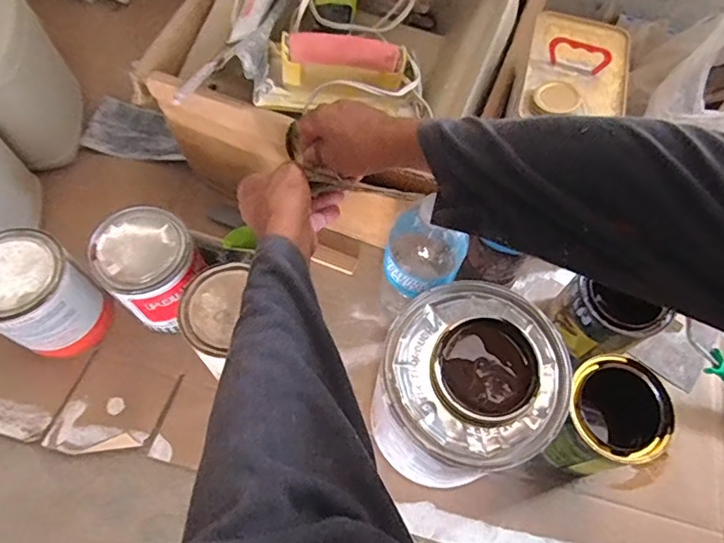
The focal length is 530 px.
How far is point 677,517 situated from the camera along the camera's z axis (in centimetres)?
59.8

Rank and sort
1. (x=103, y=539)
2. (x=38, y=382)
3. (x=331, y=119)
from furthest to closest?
(x=38, y=382), (x=103, y=539), (x=331, y=119)

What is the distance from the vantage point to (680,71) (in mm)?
647

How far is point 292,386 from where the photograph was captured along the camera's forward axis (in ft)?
1.10

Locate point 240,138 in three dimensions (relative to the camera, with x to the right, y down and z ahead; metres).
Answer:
(-0.137, -0.151, 0.608)

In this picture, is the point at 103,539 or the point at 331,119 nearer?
the point at 331,119

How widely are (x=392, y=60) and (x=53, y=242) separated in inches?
16.46

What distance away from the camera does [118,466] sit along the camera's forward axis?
0.61 m

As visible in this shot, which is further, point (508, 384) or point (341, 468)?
point (508, 384)

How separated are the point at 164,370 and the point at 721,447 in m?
0.69

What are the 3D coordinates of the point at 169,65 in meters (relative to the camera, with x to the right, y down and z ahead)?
(-0.223, -0.240, 0.631)

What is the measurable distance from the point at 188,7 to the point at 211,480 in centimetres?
55.4

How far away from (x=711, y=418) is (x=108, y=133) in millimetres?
932

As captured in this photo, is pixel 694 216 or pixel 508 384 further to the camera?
pixel 508 384

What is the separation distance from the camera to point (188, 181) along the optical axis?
79.3cm

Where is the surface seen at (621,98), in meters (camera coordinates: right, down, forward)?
(0.271, -0.180, 0.540)

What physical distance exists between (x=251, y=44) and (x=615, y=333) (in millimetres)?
491

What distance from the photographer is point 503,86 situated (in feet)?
2.14

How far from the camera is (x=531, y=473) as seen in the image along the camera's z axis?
0.61 m

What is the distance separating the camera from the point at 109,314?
65.3cm

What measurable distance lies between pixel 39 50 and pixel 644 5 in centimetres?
92.4

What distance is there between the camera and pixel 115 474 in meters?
0.61

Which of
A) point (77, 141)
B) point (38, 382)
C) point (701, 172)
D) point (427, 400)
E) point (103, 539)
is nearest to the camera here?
point (701, 172)
